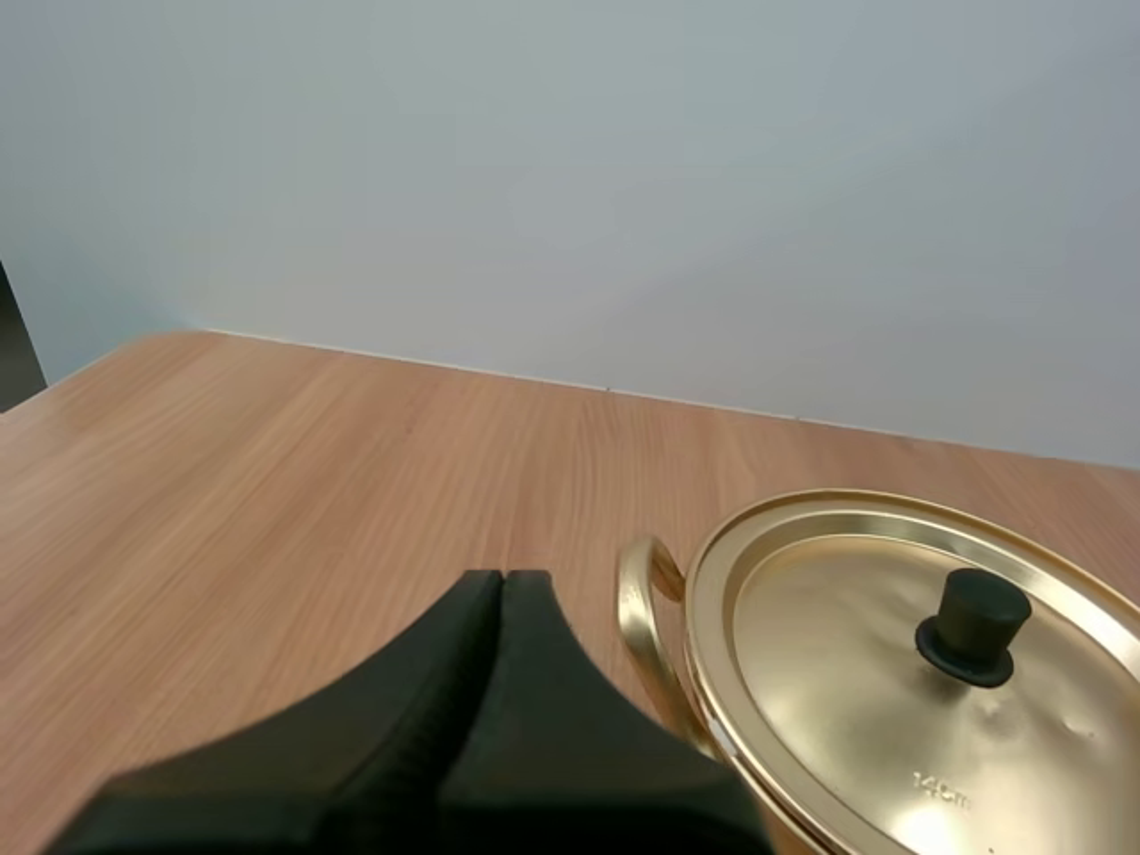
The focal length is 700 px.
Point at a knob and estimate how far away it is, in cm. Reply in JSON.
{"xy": [984, 610], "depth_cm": 19.3}
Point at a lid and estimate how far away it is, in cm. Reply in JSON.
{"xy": [912, 704], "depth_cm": 19.2}
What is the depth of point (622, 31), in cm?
37.6
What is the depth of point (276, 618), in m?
0.287
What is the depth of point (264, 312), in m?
0.495
